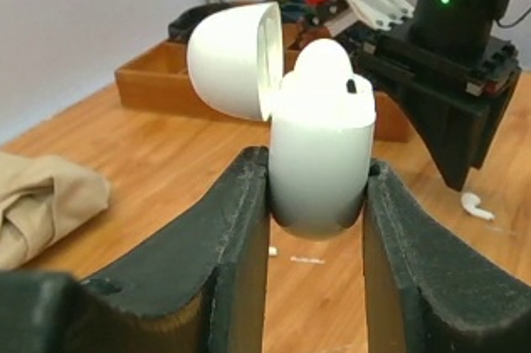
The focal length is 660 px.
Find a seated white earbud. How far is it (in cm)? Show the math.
Pixel: (321, 106)
Endpoints: (234, 9), (358, 209)
Span in the image = sqrt((358 - 234)^2 + (209 - 9)^2) = 235 px
Physical span ≈ 4.7 cm
Depth = focal length * physical span / span in the image = 660 * 4.7 / 235 = 13.2 cm
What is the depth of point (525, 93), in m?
0.70
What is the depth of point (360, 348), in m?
0.41
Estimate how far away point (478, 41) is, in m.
0.45
